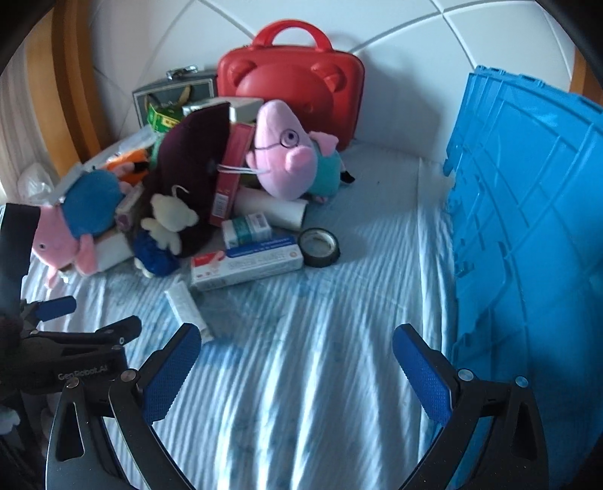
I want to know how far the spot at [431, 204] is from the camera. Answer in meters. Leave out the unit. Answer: 0.394
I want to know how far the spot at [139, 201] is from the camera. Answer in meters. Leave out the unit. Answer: 0.258
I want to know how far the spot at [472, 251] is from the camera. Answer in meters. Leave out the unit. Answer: 0.212
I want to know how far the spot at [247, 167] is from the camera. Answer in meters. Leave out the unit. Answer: 0.254
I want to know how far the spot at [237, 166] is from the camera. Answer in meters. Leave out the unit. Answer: 0.258
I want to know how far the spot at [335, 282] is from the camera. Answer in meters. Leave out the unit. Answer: 0.281
